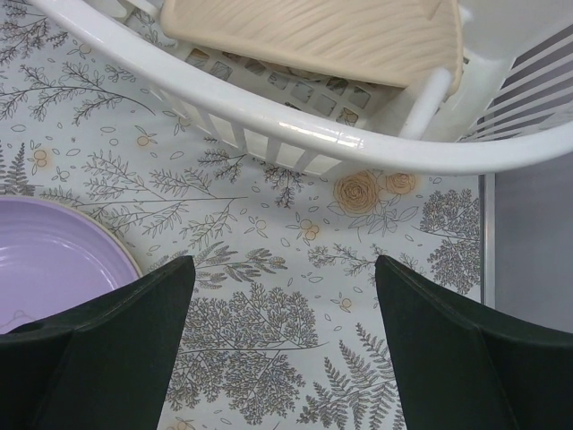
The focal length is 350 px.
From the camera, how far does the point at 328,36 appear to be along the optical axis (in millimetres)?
219

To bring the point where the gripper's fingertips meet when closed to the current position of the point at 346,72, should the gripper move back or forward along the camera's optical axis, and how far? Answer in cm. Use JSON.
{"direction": "forward", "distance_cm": 7.8}

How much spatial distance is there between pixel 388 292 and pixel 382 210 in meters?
0.17

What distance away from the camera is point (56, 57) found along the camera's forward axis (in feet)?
0.92

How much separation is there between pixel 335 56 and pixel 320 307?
0.607 ft

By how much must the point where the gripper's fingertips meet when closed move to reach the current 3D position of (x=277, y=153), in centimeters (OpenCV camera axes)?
(-0.5, -6.1, 7.8)

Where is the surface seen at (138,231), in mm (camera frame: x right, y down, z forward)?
(-116, 10, 274)

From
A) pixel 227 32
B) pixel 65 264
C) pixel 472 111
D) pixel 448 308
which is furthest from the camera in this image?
pixel 472 111

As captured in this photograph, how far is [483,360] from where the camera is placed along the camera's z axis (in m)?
0.07

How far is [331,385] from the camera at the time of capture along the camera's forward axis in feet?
0.92

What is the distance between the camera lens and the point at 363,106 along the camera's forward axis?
11.76 inches

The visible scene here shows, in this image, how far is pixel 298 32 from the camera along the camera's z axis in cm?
21.7

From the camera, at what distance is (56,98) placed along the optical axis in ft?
0.91

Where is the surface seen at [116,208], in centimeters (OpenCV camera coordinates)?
(-13.3, -0.8, 27.4)

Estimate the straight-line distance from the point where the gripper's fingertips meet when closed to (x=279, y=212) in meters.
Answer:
0.14

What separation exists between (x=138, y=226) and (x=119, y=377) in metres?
0.21

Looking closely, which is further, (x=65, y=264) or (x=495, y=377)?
(x=65, y=264)

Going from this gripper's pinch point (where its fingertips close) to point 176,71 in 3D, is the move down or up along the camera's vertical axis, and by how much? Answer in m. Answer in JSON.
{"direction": "up", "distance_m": 0.072}

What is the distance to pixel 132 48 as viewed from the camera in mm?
124

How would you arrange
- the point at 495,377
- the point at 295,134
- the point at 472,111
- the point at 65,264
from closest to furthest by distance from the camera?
the point at 495,377 → the point at 295,134 → the point at 65,264 → the point at 472,111

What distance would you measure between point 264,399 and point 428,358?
0.699ft

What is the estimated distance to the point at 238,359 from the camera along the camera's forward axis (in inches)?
10.76

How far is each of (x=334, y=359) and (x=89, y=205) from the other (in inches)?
8.98

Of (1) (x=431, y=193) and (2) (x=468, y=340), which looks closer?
(2) (x=468, y=340)

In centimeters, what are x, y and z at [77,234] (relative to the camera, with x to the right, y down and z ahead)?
(-15.9, 1.2, 26.5)

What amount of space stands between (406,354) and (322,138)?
3.11 inches
